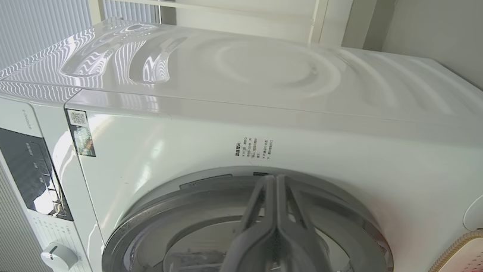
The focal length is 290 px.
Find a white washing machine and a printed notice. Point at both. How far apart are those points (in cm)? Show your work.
White washing machine: pixel (144, 118), depth ≈ 36.0 cm
Printed notice: pixel (252, 148), depth ≈ 38.0 cm
Difference across the image ≈ 13.9 cm
Depth difference = 38.0 - 36.0 = 2.0 cm
Distance = sqrt(difference across the image^2 + depth difference^2) = sqrt(13.9^2 + 2.0^2) = 14.0 cm
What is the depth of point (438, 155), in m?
0.396
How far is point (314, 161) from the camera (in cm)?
39.1
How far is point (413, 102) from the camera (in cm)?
49.9
